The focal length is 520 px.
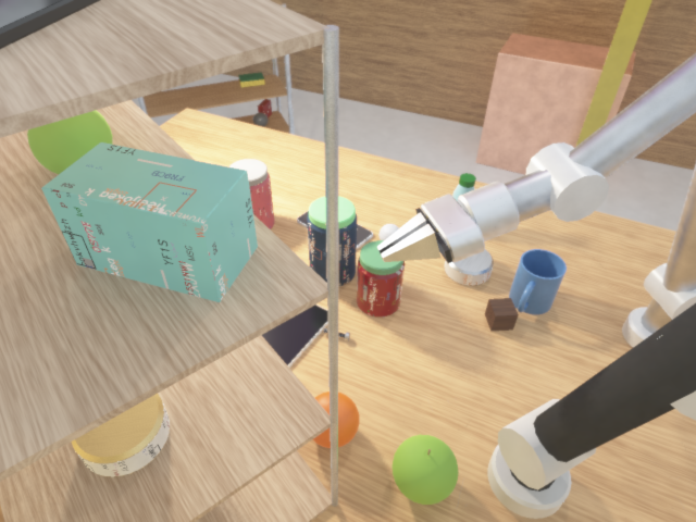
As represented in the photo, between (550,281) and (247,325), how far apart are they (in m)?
0.62

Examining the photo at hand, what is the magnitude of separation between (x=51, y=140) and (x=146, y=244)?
0.18m

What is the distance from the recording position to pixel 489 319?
0.88 meters

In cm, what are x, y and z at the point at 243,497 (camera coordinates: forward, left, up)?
(66.1, 13.3, -30.0)

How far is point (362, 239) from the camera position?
3.385 ft

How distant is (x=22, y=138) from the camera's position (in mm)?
559

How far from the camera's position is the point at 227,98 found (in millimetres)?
2163

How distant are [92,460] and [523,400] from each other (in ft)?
1.91

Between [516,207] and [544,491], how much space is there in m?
0.35

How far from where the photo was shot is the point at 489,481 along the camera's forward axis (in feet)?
2.24

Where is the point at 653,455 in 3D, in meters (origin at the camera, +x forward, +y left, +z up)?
(0.722, -0.414, -0.263)

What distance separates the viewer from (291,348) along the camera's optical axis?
834 mm

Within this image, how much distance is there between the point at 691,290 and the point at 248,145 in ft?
3.21

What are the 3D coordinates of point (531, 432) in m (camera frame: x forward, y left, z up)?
(0.592, -0.205, -0.192)

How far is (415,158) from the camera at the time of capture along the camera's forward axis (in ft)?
9.30

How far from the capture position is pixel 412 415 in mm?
759

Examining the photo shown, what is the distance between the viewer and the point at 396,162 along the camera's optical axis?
1.25 metres
